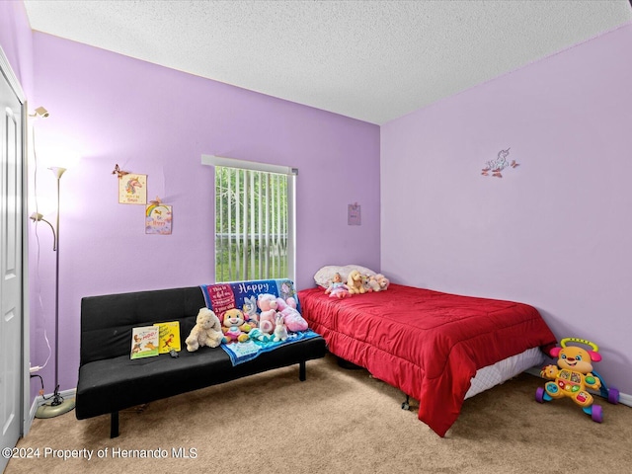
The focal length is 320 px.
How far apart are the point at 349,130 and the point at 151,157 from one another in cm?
241

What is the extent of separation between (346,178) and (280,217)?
1.10 metres

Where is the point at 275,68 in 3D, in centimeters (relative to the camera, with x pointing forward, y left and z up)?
(297, 38, 156)

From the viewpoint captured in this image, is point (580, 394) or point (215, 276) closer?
point (580, 394)

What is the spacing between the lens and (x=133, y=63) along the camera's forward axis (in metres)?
2.79

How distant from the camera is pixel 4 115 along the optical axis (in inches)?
69.7

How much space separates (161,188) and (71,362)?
1.58m

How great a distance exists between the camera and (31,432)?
2053 millimetres

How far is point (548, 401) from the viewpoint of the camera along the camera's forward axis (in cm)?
242

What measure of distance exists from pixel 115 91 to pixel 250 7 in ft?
4.57

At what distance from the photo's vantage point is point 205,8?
219 cm

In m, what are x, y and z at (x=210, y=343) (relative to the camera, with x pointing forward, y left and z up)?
(2.50, 0.82, -0.83)

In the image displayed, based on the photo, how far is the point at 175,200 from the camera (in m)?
2.98

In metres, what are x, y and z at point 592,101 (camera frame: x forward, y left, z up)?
(2.58, -2.22, 1.09)

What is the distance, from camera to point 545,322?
281 centimetres

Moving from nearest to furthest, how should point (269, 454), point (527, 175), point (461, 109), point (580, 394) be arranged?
point (269, 454), point (580, 394), point (527, 175), point (461, 109)

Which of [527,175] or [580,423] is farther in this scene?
[527,175]

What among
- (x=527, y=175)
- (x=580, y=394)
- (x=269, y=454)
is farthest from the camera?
(x=527, y=175)

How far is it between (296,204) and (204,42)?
1.78 m

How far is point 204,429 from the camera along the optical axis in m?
2.07

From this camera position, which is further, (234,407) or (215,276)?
(215,276)

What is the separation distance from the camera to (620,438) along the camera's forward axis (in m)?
1.96

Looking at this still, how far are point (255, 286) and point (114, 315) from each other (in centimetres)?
117
